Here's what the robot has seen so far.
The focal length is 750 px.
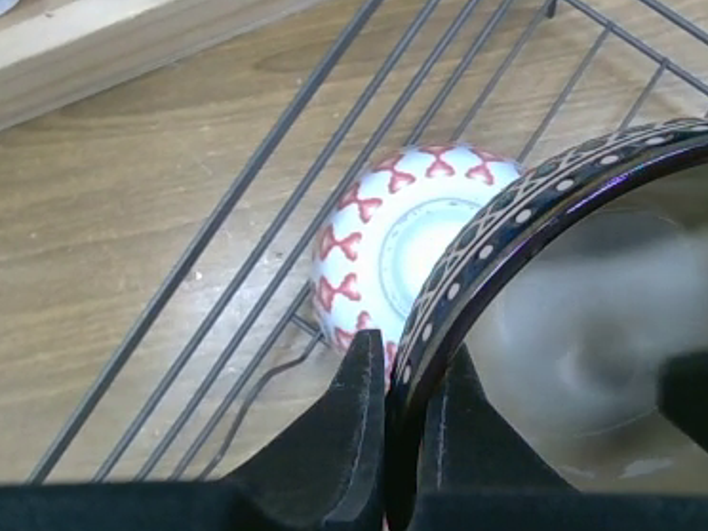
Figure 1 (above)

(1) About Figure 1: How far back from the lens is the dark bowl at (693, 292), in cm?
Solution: 15.6 cm
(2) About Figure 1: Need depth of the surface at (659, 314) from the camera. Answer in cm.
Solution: 16.0 cm
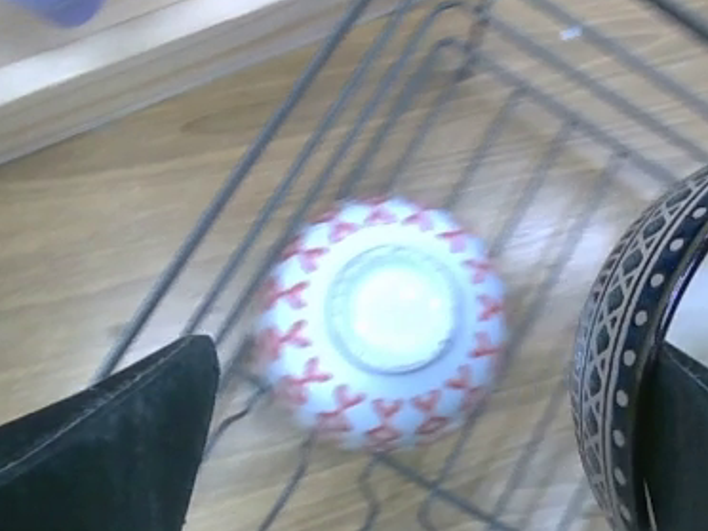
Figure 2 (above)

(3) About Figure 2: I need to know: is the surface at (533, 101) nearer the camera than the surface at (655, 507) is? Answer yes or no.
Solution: no
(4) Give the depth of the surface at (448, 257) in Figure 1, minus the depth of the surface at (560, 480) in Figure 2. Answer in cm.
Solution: -23.1 cm
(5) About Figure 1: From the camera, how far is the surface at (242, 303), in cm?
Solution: 36.2 cm
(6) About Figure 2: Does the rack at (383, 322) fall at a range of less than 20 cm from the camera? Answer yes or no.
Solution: no
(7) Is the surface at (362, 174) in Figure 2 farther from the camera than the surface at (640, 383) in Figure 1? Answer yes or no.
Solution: yes
